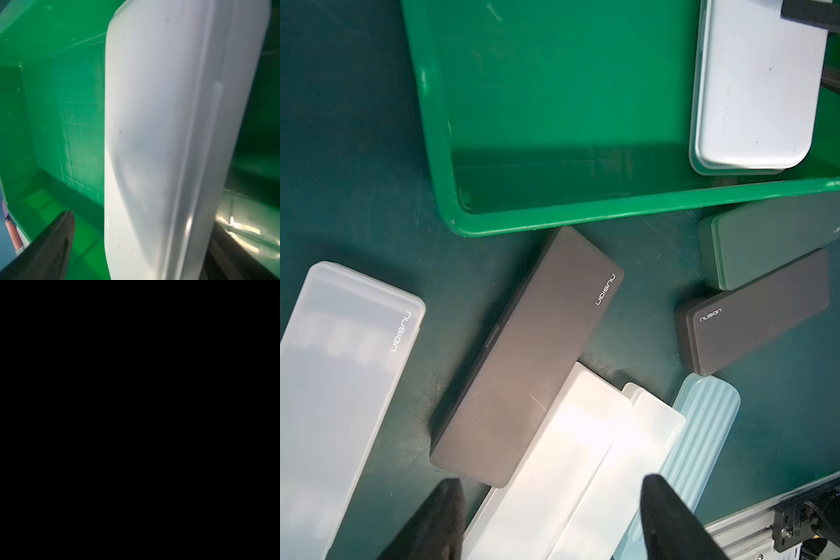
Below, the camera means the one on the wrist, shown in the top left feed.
jaw tips to the storage box at [2, 108] forward along the gripper's pointing direction: 16.9 centimetres
sideways offset of the storage box at [2, 108] from fingertips: left: 19.8 centimetres
vertical aim offset for the storage box at [2, 108], gripper frame: up: 1.2 centimetres
